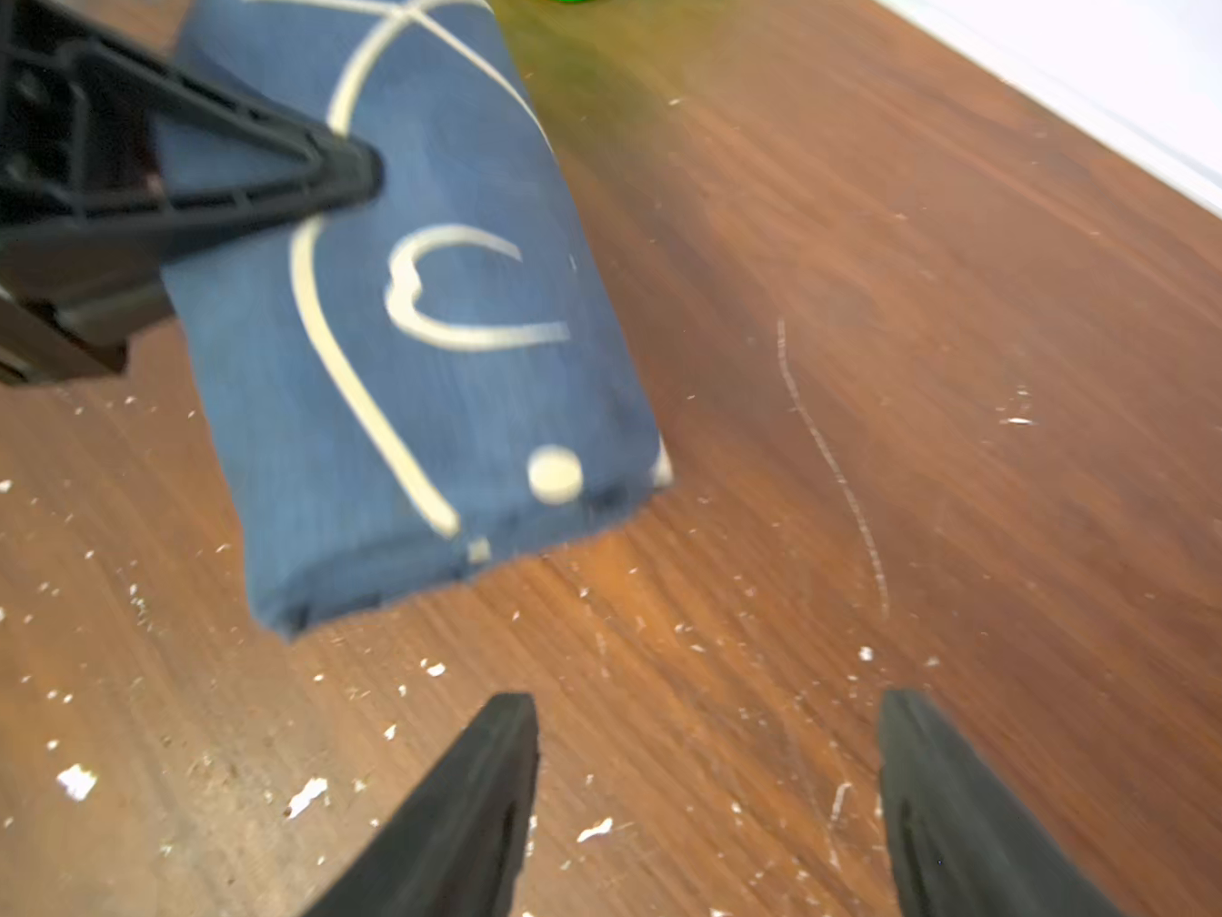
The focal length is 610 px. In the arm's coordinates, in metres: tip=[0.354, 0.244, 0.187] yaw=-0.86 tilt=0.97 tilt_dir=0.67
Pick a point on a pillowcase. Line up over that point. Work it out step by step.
Pillowcase: at (443, 361)
Spot straight below the gripper: (659, 740)
Error right in the image ≈ -0.061 m
Error up in the image ≈ 0.078 m
Image right, in the arm's axes = (cos(yaw), sin(yaw)) = (cos(-0.86), sin(-0.86)) = (0.652, -0.758)
Image up, in the arm's axes = (-sin(yaw), cos(yaw)) = (0.758, 0.652)
Move = error right * image right + error up * image up = -0.061 * (0.652, -0.758) + 0.078 * (0.758, 0.652) = (0.019, 0.097) m
Target = tip + move = (0.354, 0.244) + (0.019, 0.097) = (0.373, 0.341) m
Distance to move = sqrt(0.019^2 + 0.097^2) = 0.099 m
Lined up already (within 0.02 m)? 0.099 >= 0.02, so no
